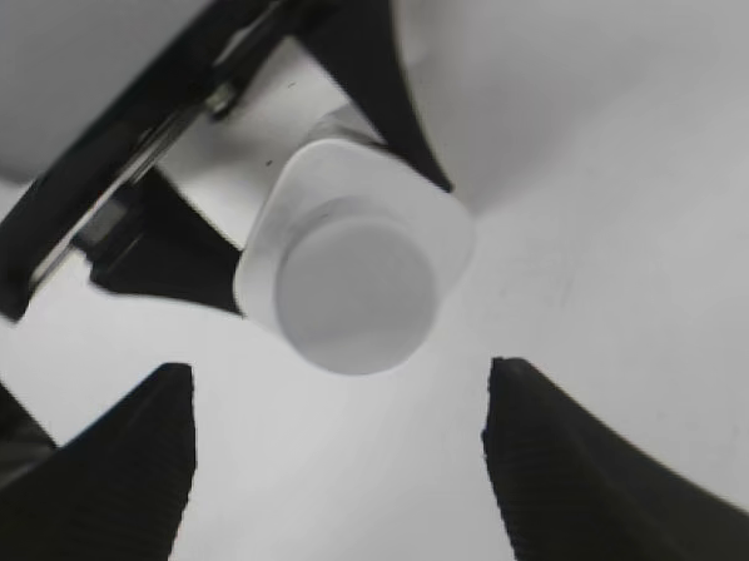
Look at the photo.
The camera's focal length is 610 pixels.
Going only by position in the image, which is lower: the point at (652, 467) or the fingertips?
The point at (652, 467).

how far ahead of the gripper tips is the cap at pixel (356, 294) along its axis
About 2.9 cm.

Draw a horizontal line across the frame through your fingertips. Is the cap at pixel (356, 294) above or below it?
Above.

